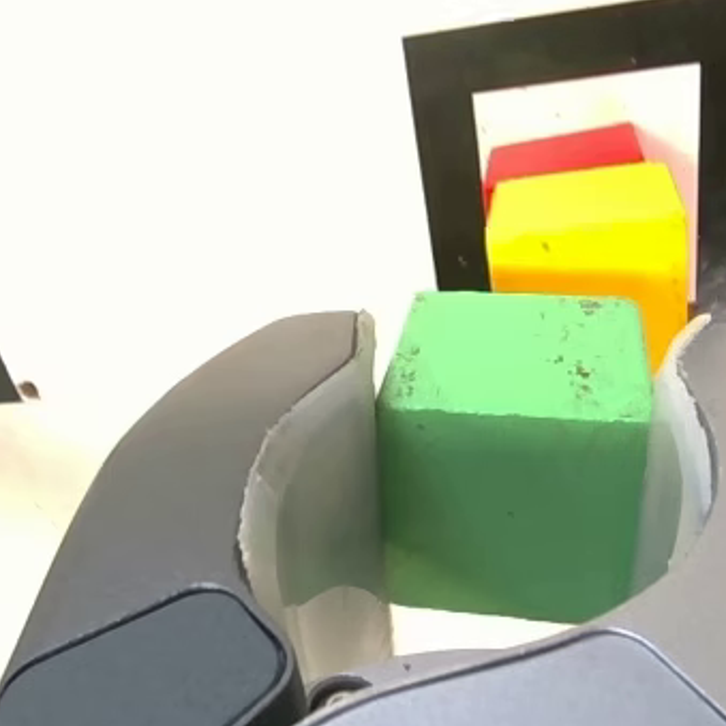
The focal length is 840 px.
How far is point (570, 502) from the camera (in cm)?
11.3
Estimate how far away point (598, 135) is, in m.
0.232
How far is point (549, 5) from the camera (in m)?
0.223
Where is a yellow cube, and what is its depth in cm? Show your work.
Position in the image: (583, 232)
Opposite edges: (491, 266), (686, 266)
Size in pixels = 686 - 491 = 195 px
Physical size ≈ 3.9 cm
Distance from the camera = focal length * physical size / size in pixels = 840 * 3.9 / 195 = 16.8 cm
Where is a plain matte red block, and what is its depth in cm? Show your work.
Position in the image: (607, 146)
Opposite edges: (485, 180), (634, 134)
Size in pixels = sqrt((634 - 485)^2 + (180 - 134)^2) = 156 px
Physical size ≈ 4.2 cm
Distance from the camera = focal length * physical size / size in pixels = 840 * 4.2 / 156 = 22.6 cm
